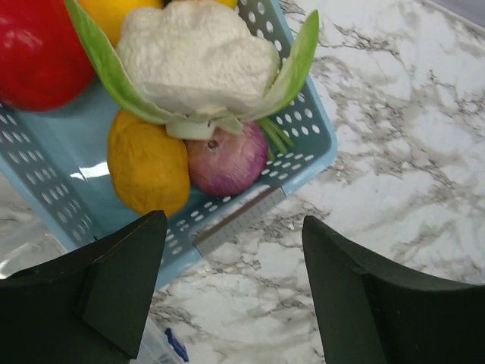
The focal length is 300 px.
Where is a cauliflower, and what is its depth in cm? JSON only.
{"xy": [191, 56], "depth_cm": 14.9}
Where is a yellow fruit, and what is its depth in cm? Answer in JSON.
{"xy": [147, 161], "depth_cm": 20.8}
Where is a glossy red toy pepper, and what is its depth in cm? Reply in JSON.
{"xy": [46, 68], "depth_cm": 17.6}
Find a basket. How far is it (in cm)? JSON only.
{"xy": [53, 152], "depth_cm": 24.2}
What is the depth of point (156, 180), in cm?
21.2
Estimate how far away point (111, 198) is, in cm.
26.1
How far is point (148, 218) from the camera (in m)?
0.133
